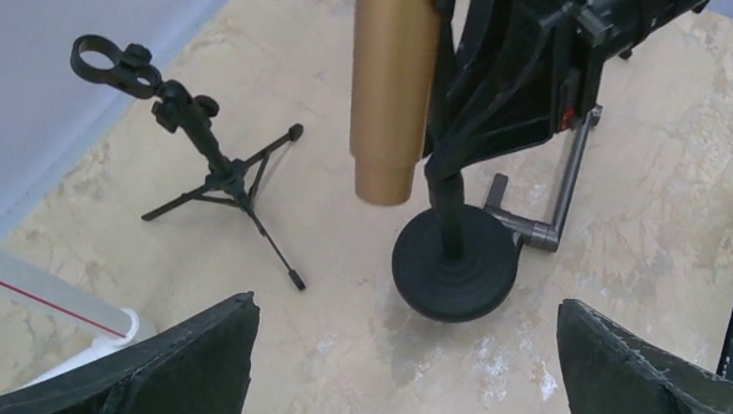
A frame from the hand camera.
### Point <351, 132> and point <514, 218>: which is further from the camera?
point <514, 218>

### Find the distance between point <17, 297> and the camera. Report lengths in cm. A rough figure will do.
37

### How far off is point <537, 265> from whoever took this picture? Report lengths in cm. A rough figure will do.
53

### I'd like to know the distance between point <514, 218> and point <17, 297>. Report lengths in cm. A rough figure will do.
41

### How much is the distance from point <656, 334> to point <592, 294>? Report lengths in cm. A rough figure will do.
7

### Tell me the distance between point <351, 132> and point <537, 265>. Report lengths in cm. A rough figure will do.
37

